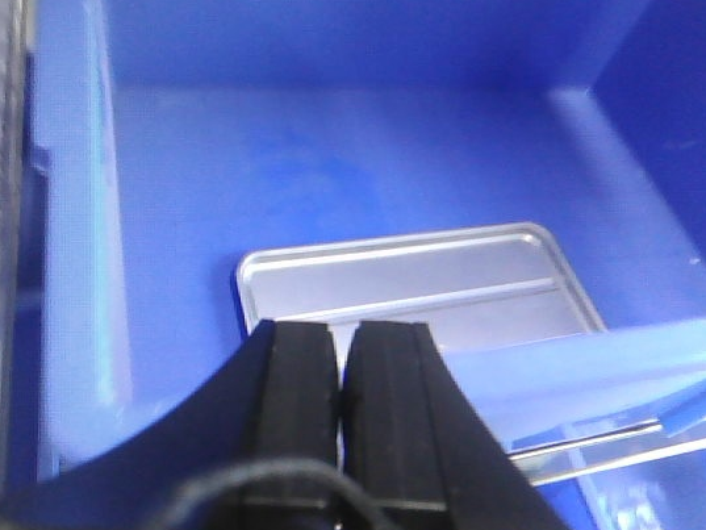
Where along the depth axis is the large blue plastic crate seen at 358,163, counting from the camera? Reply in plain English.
The depth is 488mm.

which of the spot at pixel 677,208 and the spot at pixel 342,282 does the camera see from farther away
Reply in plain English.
The spot at pixel 677,208 lies farther out.

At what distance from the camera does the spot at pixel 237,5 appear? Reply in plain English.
It's roughly 442mm from the lens.

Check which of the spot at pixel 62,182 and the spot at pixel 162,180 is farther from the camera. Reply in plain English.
The spot at pixel 162,180, I'd say.

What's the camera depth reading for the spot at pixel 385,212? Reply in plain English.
About 467mm from the camera.

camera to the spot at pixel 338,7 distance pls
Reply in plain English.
The camera is 466mm from the spot at pixel 338,7.

